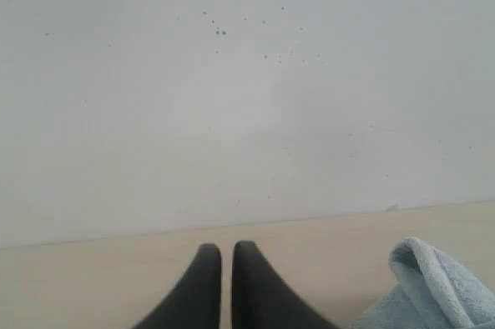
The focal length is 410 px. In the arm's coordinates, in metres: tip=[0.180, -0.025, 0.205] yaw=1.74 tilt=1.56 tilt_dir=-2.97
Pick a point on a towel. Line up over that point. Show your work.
Towel: at (437, 321)
Where the gripper would land: below the picture
Gap right in the picture ≈ 0.176 m
Gap up in the picture ≈ 0.196 m
Picture right, in the arm's axes = (cos(yaw), sin(yaw)) = (cos(1.74), sin(1.74)) = (-0.168, 0.986)
Picture up, in the arm's axes = (-sin(yaw), cos(yaw)) = (-0.986, -0.168)
Move = gap right · picture right + gap up · picture up = 0.176 · (-0.168, 0.986) + 0.196 · (-0.986, -0.168) = (-0.223, 0.141) m
Target = tip + move = (0.180, -0.025) + (-0.223, 0.141) = (-0.043, 0.116) m
Length of the move = √((-0.223)² + 0.141²) = 0.264 m
Lined up before the move (within 0.02 m)? 0.264 ≥ 0.02, so no
